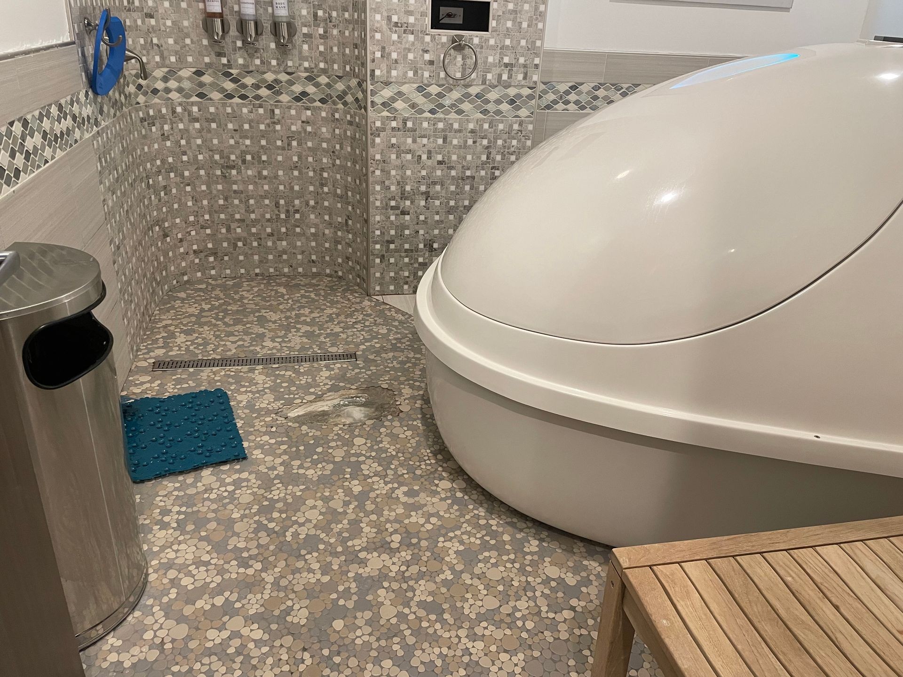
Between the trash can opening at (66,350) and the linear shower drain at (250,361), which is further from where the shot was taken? the linear shower drain
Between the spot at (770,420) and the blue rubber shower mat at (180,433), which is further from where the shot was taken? the blue rubber shower mat at (180,433)
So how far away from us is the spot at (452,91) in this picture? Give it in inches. 155.6 in
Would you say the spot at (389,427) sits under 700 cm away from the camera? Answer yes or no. yes
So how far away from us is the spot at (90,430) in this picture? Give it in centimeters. 235.3 cm
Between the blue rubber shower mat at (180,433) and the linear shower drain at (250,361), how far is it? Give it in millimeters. 536 mm
